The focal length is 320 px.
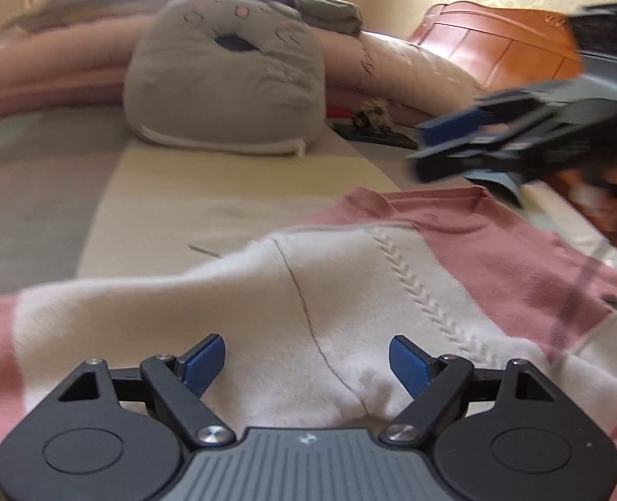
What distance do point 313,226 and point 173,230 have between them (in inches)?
4.64

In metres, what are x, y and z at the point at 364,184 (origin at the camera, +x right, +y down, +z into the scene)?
(0.069, -0.083, 0.390)

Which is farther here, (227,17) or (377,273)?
(227,17)

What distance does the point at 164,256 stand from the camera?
0.714 ft

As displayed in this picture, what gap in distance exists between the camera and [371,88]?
0.635 metres

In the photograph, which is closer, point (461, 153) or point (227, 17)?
point (461, 153)

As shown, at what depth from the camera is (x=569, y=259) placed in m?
0.362

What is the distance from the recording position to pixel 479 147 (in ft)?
0.494

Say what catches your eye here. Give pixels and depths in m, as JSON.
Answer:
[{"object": "wooden headboard", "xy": [505, 56], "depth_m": 0.903}, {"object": "grey cat-face cushion", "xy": [225, 82], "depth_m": 0.371}]

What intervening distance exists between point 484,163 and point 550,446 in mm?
143

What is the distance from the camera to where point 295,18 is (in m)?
0.459

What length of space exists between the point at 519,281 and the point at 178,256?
0.326 meters

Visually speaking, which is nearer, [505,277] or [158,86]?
[505,277]

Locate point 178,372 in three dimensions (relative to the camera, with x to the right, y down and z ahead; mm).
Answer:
(-42, 39, 93)

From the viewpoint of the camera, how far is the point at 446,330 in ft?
0.704

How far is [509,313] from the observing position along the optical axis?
245mm

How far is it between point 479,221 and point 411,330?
0.234 meters

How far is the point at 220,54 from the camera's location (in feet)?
1.264
